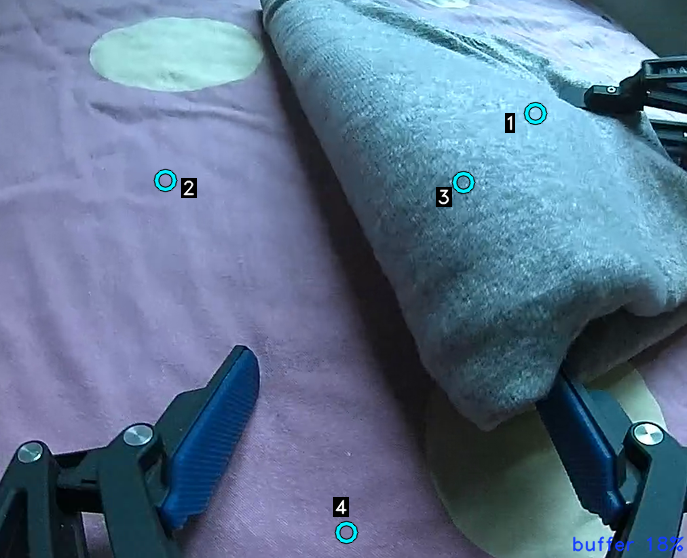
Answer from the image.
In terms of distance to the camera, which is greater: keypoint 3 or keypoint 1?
Keypoint 1 is the more distant one.
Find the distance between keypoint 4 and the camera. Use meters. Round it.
0.10 metres.
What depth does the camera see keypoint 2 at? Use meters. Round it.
Roughly 0.15 metres from the viewpoint.
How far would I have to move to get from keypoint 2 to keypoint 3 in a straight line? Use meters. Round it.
About 0.11 metres apart.
